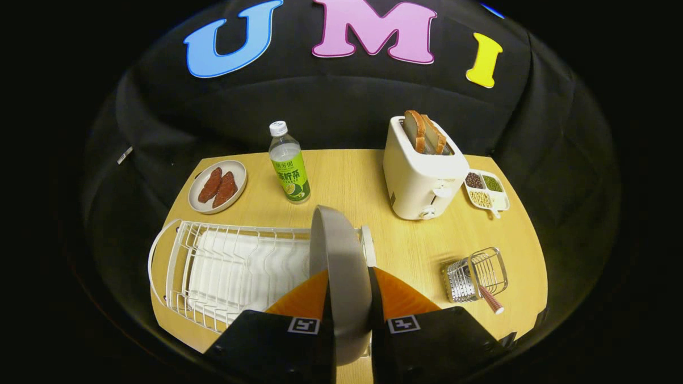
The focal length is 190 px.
Between pixel (x=487, y=134) and pixel (x=397, y=59), the one lying at greater depth is pixel (x=487, y=134).
The straight-line distance between pixel (x=397, y=59) and pixel (x=459, y=262) is 23.2 inches.
The depth of pixel (x=253, y=94) is 16.6 inches.
The image puts pixel (x=306, y=268) at a depth of 12.1 inches.
